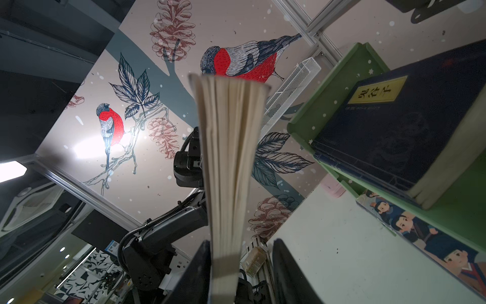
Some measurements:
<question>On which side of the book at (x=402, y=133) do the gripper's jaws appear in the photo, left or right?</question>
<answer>left</answer>
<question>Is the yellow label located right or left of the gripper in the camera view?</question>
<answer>right</answer>
